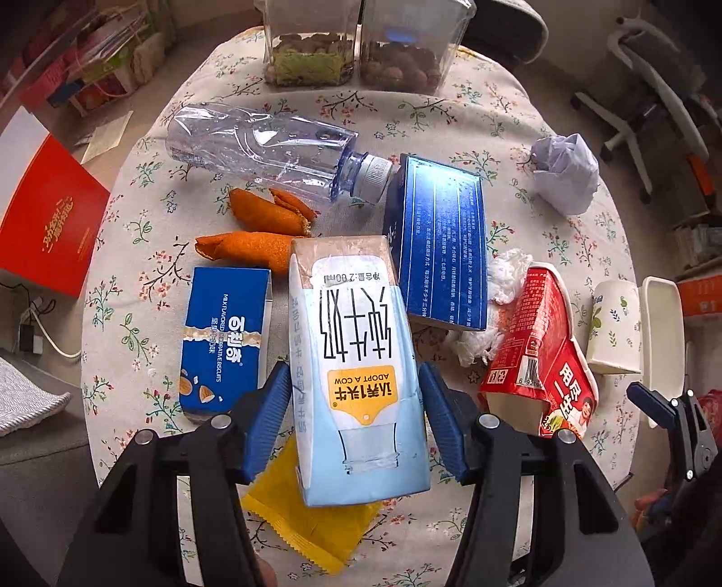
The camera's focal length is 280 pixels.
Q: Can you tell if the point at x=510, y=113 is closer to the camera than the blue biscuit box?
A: No
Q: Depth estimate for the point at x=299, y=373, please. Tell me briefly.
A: The depth is 10.5 centimetres.
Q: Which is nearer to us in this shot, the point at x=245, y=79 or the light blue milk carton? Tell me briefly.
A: The nearer one is the light blue milk carton.
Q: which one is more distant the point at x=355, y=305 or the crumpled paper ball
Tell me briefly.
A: The crumpled paper ball sits farther back.
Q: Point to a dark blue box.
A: x=440, y=244
